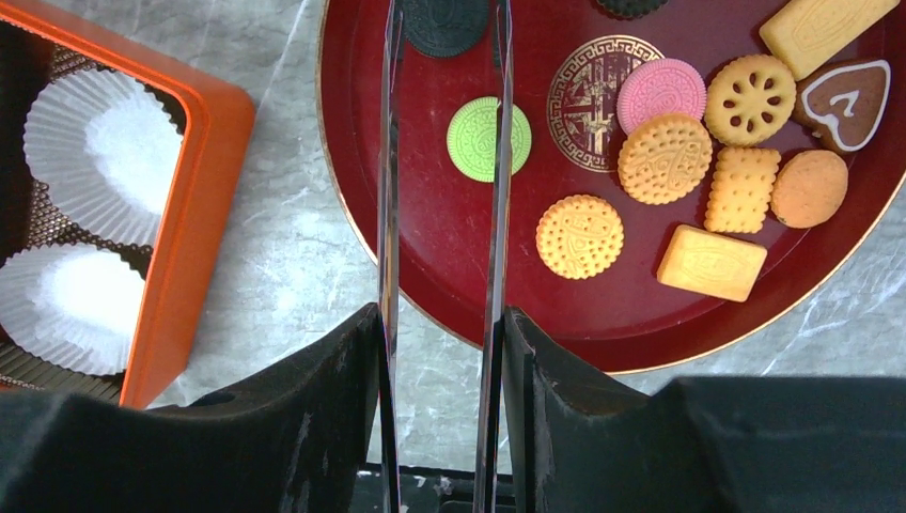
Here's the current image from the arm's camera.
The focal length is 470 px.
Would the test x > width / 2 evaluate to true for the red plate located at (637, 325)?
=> yes
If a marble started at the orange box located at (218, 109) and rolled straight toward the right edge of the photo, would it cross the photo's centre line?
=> yes
